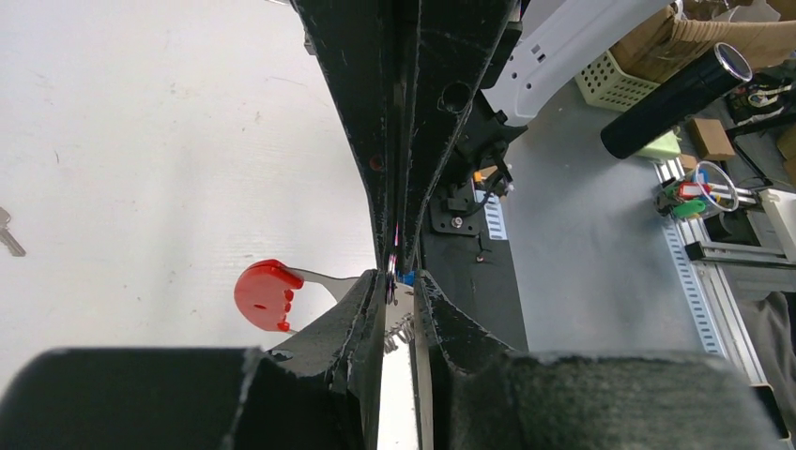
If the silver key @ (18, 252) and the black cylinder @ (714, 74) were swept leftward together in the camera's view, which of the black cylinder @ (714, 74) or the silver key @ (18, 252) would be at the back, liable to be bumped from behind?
The black cylinder
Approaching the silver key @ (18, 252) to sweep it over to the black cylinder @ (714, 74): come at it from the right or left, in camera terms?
Left
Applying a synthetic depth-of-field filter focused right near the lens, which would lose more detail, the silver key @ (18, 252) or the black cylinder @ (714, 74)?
The black cylinder
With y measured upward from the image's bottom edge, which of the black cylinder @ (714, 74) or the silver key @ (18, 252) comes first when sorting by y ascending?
The silver key
